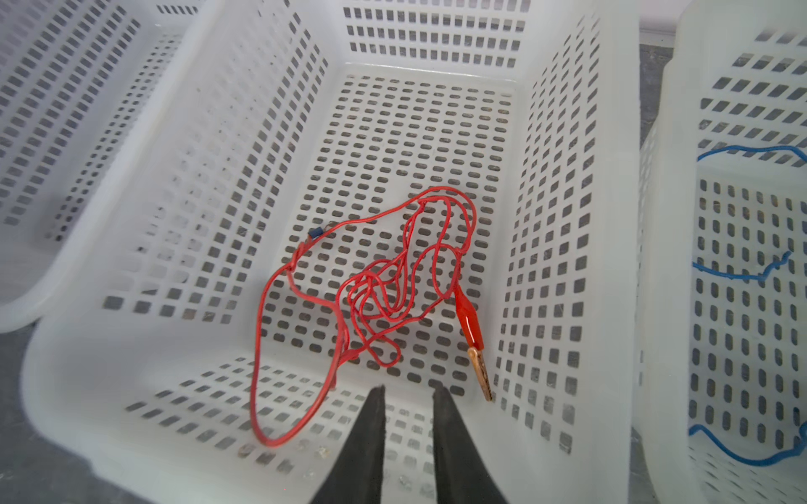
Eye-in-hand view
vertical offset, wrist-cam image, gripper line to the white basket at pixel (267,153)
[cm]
up 4.4 centimetres
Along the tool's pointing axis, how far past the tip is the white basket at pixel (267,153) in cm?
18.0 centimetres
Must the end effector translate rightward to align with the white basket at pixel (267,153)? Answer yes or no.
no
